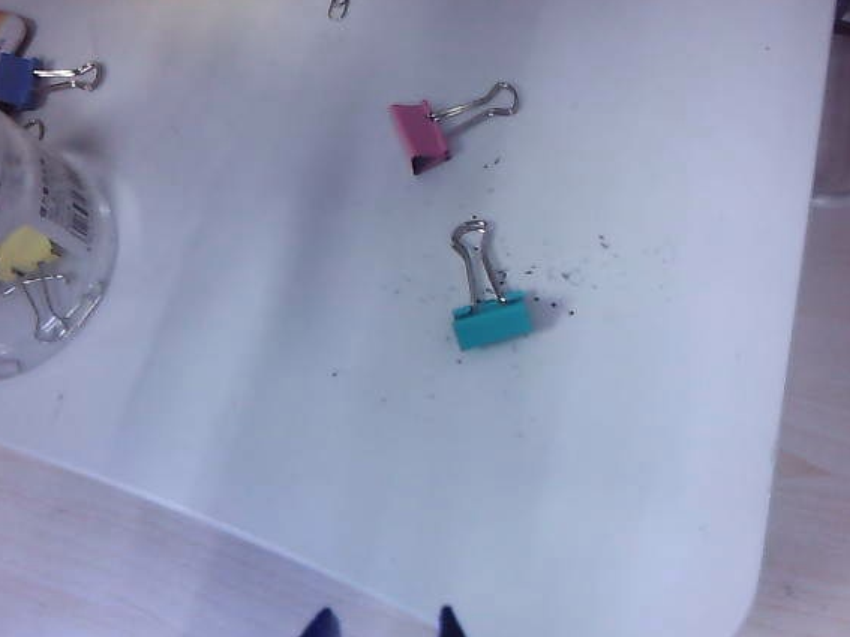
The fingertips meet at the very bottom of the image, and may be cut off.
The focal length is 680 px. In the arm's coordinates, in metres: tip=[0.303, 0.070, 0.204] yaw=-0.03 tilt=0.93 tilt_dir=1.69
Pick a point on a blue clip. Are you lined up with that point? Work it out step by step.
Blue clip: pixel (15, 87)
Where the gripper would land if it went straight down: (508, 616)
Gap right in the image ≈ -0.219 m
Gap up in the image ≈ 0.217 m
Image right, in the arm's axes = (cos(yaw), sin(yaw)) = (cos(-0.03), sin(-0.03)) = (1.000, -0.030)
Image up, in the arm's axes = (-sin(yaw), cos(yaw)) = (0.030, 1.000)
Move = gap right × image right + gap up × image up = -0.219 × (1.000, -0.030) + 0.217 × (0.030, 1.000) = (-0.212, 0.224) m
New position = tip + move = (0.303, 0.070) + (-0.212, 0.224) = (0.091, 0.294) m
Length of the move = √((-0.212)² + 0.224²) = 0.308 m
Lined up (within 0.02 m)? 0.308 ≥ 0.02, so no
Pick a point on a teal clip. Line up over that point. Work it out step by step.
Teal clip: pixel (498, 319)
Where the gripper would land if it went straight down: (508, 616)
Gap right in the image ≈ -0.001 m
Gap up in the image ≈ 0.092 m
Image right, in the arm's axes = (cos(yaw), sin(yaw)) = (cos(-0.03), sin(-0.03)) = (1.000, -0.030)
Image up, in the arm's axes = (-sin(yaw), cos(yaw)) = (0.030, 1.000)
Move = gap right × image right + gap up × image up = -0.001 × (1.000, -0.030) + 0.092 × (0.030, 1.000) = (0.002, 0.092) m
New position = tip + move = (0.303, 0.070) + (0.002, 0.092) = (0.305, 0.162) m
Length of the move = √(0.002² + 0.092²) = 0.092 m
Lined up to begin with (within 0.02 m)? 0.092 ≥ 0.02, so no
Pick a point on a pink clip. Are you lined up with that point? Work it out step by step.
Pink clip: pixel (414, 120)
Where the gripper would land if it went straight down: (508, 616)
Gap right in the image ≈ -0.032 m
Gap up in the image ≈ 0.176 m
Image right, in the arm's axes = (cos(yaw), sin(yaw)) = (cos(-0.03), sin(-0.03)) = (1.000, -0.030)
Image up, in the arm's axes = (-sin(yaw), cos(yaw)) = (0.030, 1.000)
Move = gap right × image right + gap up × image up = -0.032 × (1.000, -0.030) + 0.176 × (0.030, 1.000) = (-0.027, 0.177) m
New position = tip + move = (0.303, 0.070) + (-0.027, 0.177) = (0.276, 0.247) m
Length of the move = √((-0.027)² + 0.177²) = 0.179 m
Lined up (within 0.02 m)? 0.179 ≥ 0.02, so no
